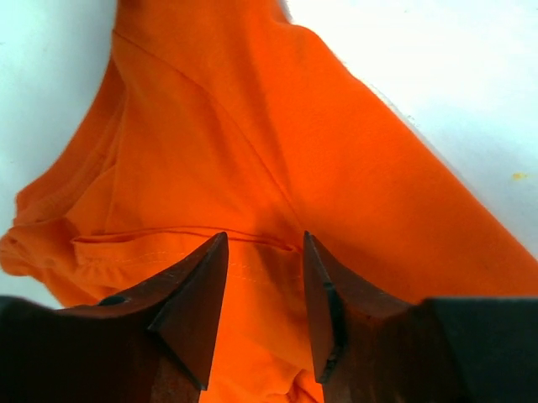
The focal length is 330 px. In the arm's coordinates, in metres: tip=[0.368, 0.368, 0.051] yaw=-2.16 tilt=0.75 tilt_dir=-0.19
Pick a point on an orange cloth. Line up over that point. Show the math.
Orange cloth: pixel (227, 123)
Where the gripper would land: (283, 225)
Offset right in the image ≈ -0.028 m
Offset up in the image ≈ 0.052 m
Image right, in the arm's axes = (cos(yaw), sin(yaw)) = (cos(-2.16), sin(-2.16)) = (-0.556, -0.831)
Image up, in the arm's axes = (-sin(yaw), cos(yaw)) = (0.831, -0.556)
Move = offset right * image right + offset up * image up = -0.028 * (-0.556, -0.831) + 0.052 * (0.831, -0.556) = (0.059, -0.006) m
Target = tip + move = (0.368, 0.368) + (0.059, -0.006) = (0.427, 0.362) m
Length of the move = sqrt(0.059^2 + (-0.006)^2) = 0.059 m
Lined up before the move (within 0.02 m)? 0.059 >= 0.02, so no
